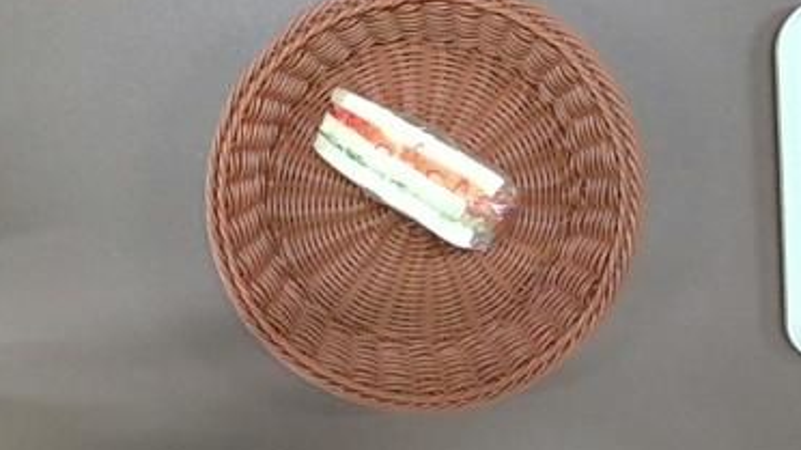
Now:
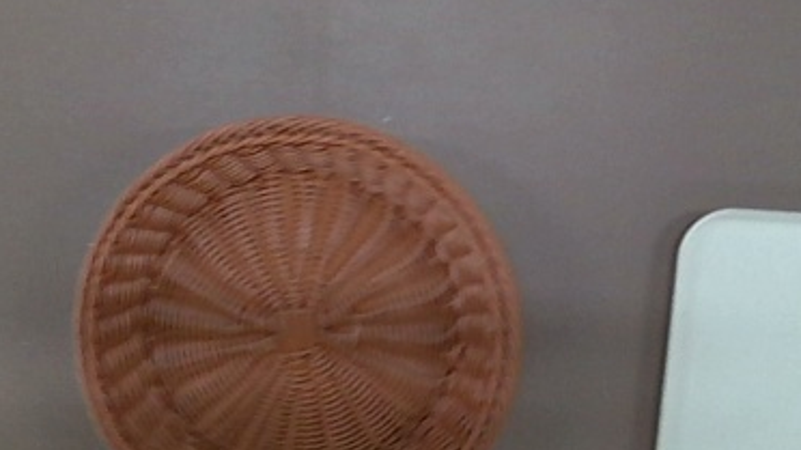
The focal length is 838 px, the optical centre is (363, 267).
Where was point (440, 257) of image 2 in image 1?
[544, 98]
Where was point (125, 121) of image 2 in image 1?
[212, 26]
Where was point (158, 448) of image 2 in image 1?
[306, 337]
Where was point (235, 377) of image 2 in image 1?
[365, 257]
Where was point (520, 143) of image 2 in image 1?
out of view
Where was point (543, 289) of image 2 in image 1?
[648, 114]
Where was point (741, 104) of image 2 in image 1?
out of view
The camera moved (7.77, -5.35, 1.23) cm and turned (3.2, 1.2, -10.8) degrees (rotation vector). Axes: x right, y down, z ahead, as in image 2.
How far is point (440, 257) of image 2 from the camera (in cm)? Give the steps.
Match in image 1: (544, 98)
Lens distortion: small
With the camera's turn undone = (544, 98) rotated by (-3.2, -1.2, 10.8) degrees = (548, 181)
Disparity in x = 548 - 440 = 108 px
Pixels from centre = 548 - 363 = 185 px
Depth = (focal length * move right - pixels from centre * move ahead) / disparity = (838 * 7.77 - 185 * 1.23) / 108 = (6511.26 - 227.55) / 108 = 6283.71 / 108 = 58.2 cm
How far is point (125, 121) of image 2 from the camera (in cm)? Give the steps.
Match in image 1: (212, 26)
Lens distortion: small
With the camera's turn undone = (212, 26) rotated by (-3.2, -1.2, 10.8) degrees = (239, 50)
Disparity in x = 239 - 125 = 114 px
Pixels from centre = 239 - 363 = -124 px
Depth = (focal length * move right - pixels from centre * move ahead) / disparity = (838 * 7.77 - (-124) * 1.23) / 114 = (6511.26 - (-152.52)) / 114 = 6663.78 / 114 = 58.5 cm
